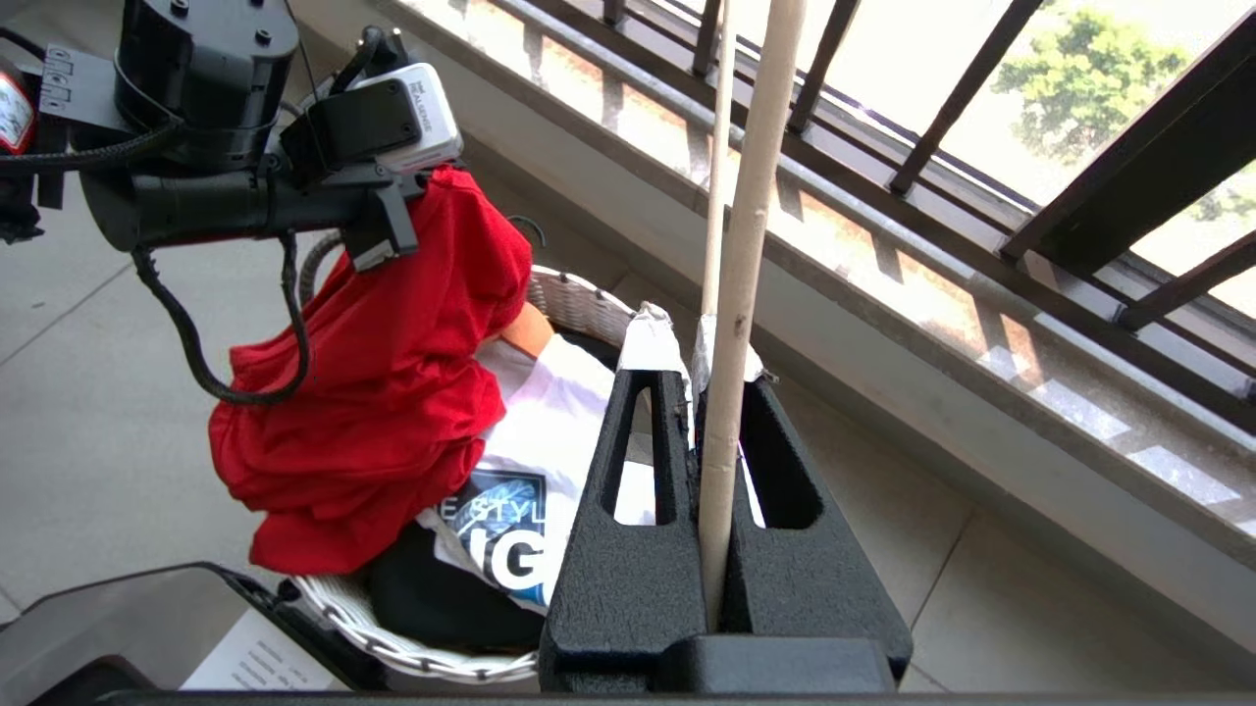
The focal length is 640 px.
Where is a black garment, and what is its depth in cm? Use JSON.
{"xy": [438, 606], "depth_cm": 49.9}
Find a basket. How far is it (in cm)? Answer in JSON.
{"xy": [582, 310], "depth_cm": 62.0}
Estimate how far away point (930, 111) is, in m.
0.638
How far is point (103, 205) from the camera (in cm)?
28.1
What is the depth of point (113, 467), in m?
0.835
